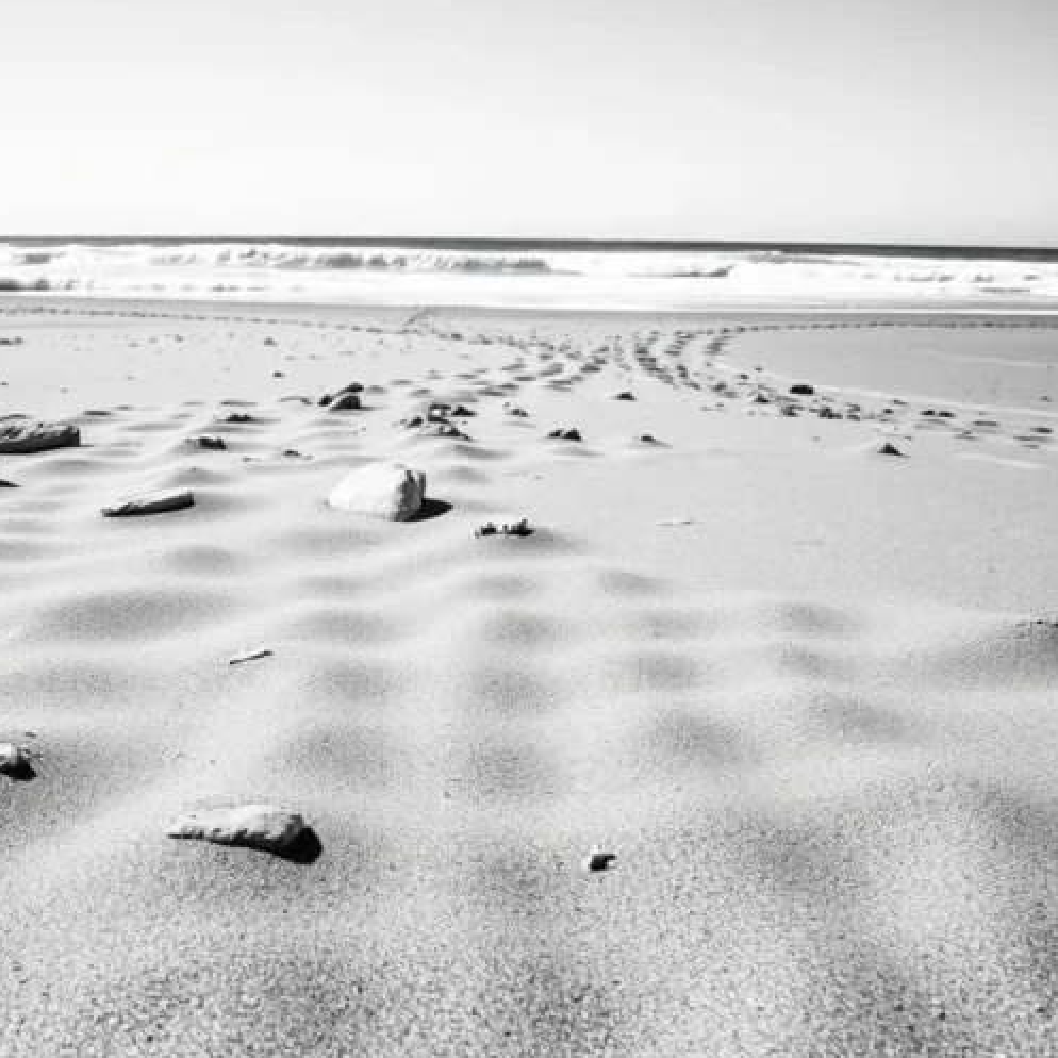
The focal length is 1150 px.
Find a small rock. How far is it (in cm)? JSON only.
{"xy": [250, 831], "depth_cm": 106.6}
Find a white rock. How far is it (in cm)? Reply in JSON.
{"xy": [379, 492], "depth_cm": 197.6}
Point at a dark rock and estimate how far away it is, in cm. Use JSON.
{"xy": [28, 439], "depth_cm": 242.3}
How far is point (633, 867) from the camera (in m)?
1.064
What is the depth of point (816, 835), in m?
1.096
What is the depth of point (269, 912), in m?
0.997
